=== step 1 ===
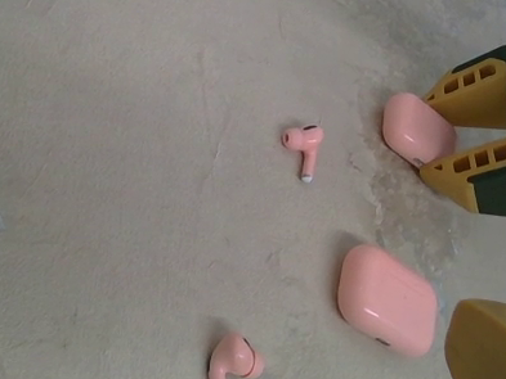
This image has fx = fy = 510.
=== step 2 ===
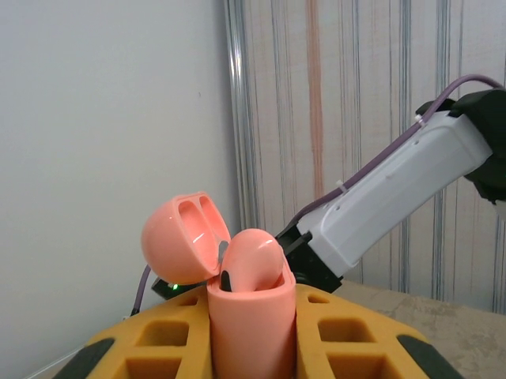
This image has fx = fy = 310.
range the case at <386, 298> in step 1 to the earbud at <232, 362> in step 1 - 9 centimeters
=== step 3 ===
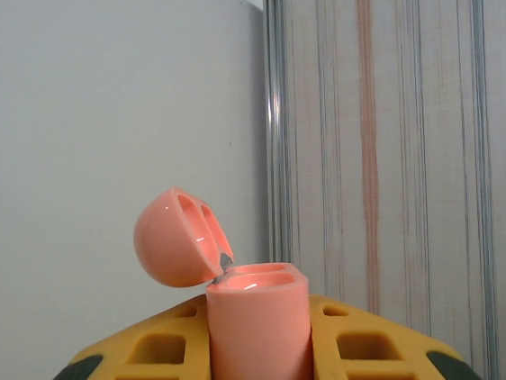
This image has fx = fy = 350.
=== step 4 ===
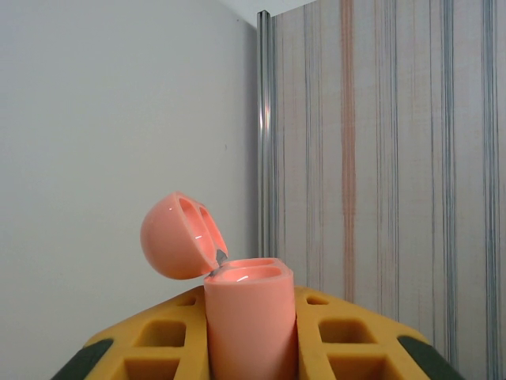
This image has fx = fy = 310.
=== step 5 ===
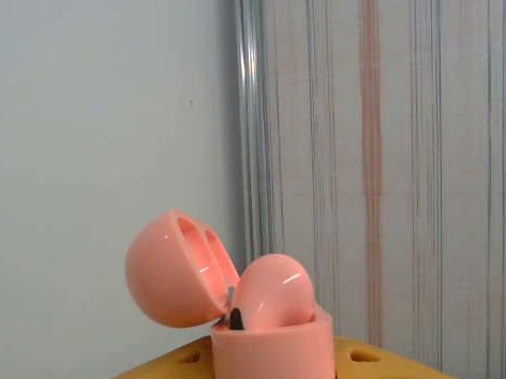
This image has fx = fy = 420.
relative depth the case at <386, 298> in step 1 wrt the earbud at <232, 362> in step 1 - 5 centimeters
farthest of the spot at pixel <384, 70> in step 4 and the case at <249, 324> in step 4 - The spot at pixel <384, 70> in step 4
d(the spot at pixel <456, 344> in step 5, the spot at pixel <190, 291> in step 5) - 77 centimeters
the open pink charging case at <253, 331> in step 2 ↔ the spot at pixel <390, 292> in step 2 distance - 77 centimeters
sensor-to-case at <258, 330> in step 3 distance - 7 centimeters
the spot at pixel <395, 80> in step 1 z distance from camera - 38 centimeters
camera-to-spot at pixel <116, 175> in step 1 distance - 22 centimeters
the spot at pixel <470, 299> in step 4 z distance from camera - 66 centimeters
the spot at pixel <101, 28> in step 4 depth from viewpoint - 61 centimeters
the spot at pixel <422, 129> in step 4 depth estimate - 71 centimeters
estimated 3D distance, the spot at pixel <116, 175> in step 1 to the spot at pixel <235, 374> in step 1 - 10 centimeters
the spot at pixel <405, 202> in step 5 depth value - 74 centimeters
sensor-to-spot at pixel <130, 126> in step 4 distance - 66 centimeters
